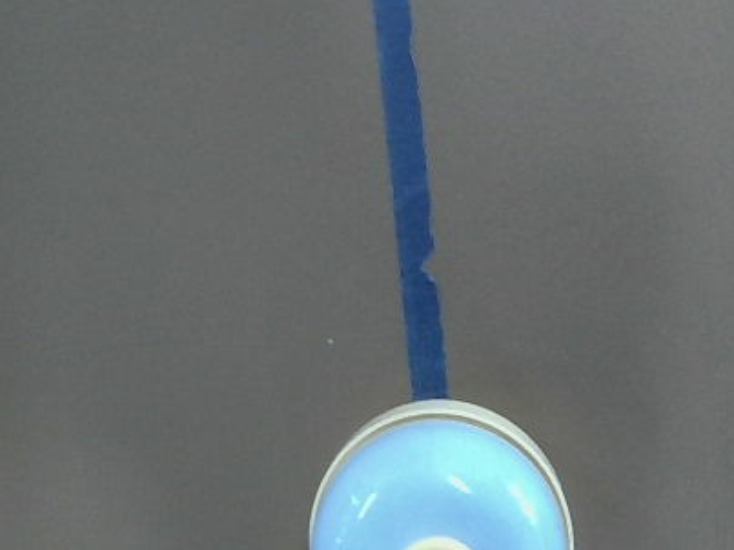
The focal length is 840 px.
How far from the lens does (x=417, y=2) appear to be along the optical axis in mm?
217

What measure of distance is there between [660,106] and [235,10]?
0.11 meters

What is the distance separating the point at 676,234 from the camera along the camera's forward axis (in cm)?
20.9

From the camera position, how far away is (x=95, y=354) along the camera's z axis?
22.8 cm

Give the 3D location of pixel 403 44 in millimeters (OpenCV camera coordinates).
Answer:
(10, -60, 217)

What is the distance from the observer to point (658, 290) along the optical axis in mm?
209

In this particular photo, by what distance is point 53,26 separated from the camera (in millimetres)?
229

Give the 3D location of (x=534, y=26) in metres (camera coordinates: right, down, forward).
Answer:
(0.043, -0.064, 0.213)

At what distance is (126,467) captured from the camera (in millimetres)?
227

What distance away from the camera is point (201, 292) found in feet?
0.74

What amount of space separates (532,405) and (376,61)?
0.10 m

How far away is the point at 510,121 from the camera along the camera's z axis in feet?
0.70

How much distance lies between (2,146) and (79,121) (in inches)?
0.89

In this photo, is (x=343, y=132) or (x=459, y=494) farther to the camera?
(x=343, y=132)

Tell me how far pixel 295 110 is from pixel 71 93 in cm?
6.2

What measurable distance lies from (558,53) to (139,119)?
0.11m

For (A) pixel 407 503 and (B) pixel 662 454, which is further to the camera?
(B) pixel 662 454

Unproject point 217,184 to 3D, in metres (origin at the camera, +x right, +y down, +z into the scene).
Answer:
(-0.040, -0.024, 0.224)

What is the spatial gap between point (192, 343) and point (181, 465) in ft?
0.11

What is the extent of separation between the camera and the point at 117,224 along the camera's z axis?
0.23 m
